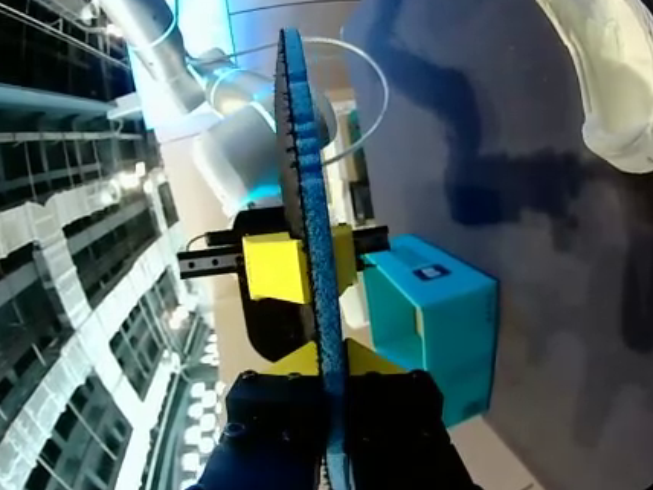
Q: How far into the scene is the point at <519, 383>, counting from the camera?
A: Somewhere near 423 mm.
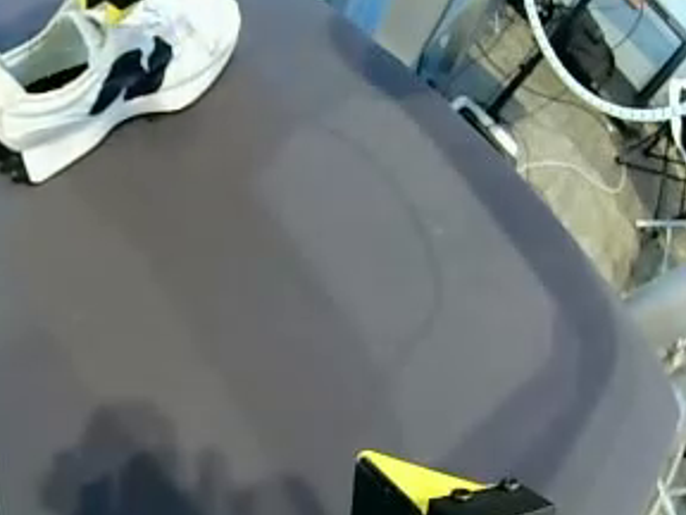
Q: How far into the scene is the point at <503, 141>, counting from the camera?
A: Somewhere near 1257 mm.
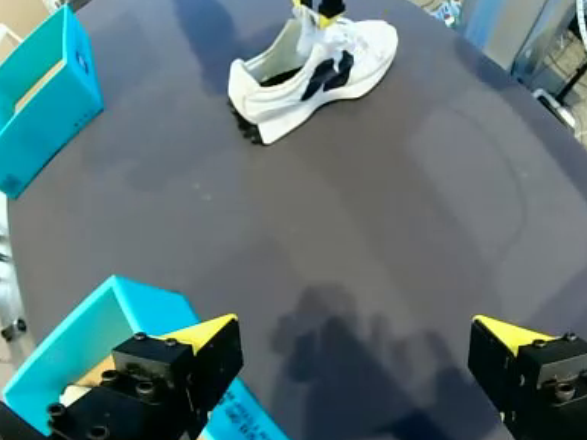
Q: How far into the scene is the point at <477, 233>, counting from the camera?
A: Somewhere near 369 mm.
